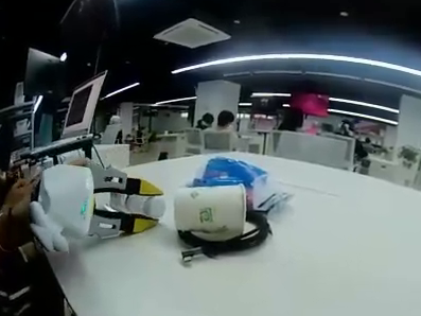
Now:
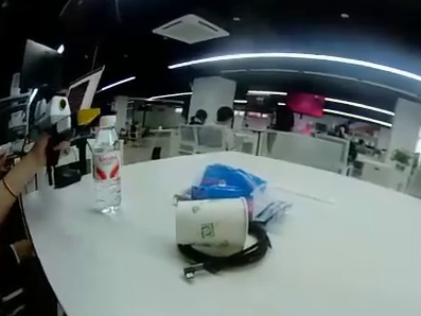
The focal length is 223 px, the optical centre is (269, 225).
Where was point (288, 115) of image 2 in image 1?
[294, 116]
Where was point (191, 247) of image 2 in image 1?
[191, 234]
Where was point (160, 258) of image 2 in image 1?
[160, 244]
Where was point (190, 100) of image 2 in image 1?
[195, 104]
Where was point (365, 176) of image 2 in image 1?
[371, 173]
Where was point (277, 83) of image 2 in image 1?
[281, 84]
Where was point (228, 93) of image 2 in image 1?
[233, 97]
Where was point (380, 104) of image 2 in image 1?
[384, 102]
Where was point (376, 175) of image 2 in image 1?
[383, 172]
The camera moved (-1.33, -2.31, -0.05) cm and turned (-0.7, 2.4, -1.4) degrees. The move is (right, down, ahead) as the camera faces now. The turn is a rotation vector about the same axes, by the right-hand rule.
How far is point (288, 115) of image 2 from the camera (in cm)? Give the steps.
Same point in image 1: (294, 116)
Lens distortion: too large to triangulate
Depth by eye ≈ 444.7 cm
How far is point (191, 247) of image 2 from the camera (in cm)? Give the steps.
Same point in image 1: (191, 234)
Lens distortion: too large to triangulate
Depth by eye ≈ 27.8 cm
